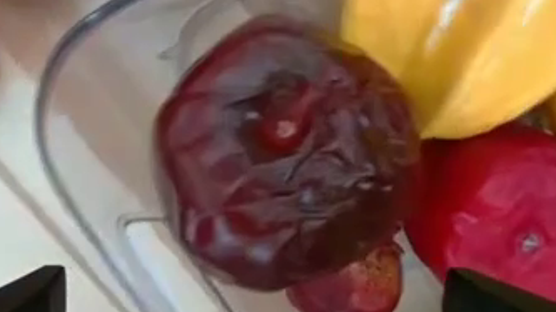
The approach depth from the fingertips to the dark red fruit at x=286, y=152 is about 3.1 centimetres.
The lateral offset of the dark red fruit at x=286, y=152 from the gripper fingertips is 0.9 centimetres to the right.
